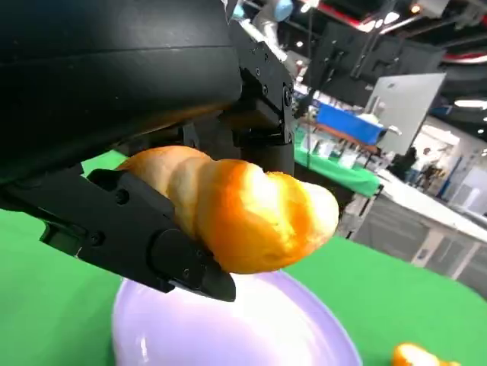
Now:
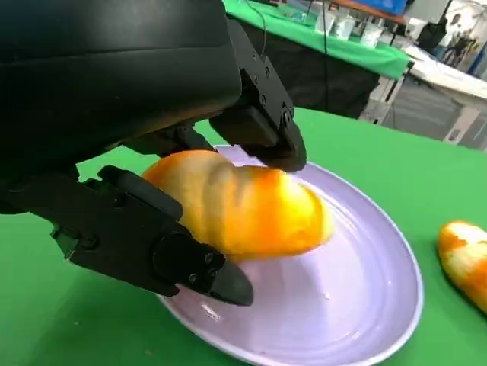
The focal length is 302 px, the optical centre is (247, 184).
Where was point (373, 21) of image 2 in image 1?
[350, 147]
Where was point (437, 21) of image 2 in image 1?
[403, 153]
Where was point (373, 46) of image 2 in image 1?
[349, 167]
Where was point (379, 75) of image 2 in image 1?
[354, 192]
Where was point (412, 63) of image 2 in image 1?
[382, 186]
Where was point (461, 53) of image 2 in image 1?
[430, 178]
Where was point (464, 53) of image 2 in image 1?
[433, 179]
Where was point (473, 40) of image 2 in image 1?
[439, 169]
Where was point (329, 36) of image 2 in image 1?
[312, 154]
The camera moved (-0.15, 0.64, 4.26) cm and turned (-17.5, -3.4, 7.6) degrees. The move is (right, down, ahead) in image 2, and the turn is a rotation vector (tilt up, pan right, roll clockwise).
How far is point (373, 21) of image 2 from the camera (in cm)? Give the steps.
In image 1: (350, 147)
Lens distortion: small
Corrected for the turn = (350, 147) rotated by (17.5, 3.4, -7.6) degrees = (369, 28)
Parallax in y = 28 - 21 = 7 px, too small to triangulate
Depth by eye: about 93.3 cm
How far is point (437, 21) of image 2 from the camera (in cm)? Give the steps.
In image 1: (403, 153)
Lens distortion: small
Corrected for the turn = (403, 153) rotated by (17.5, 3.4, -7.6) degrees = (430, 25)
Parallax in x = 430 - 437 = -7 px, too small to triangulate
Depth by eye: about 107.9 cm
